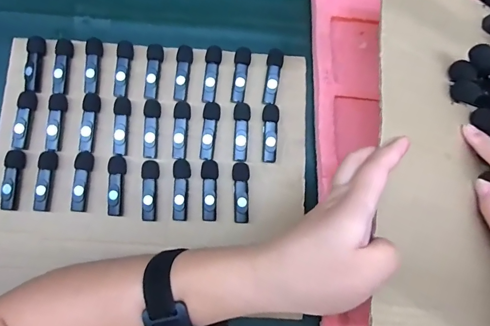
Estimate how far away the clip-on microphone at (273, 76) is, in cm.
42.2
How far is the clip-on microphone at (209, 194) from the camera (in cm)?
39.9
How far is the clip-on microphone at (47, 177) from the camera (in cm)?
39.1
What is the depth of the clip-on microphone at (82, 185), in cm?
39.3
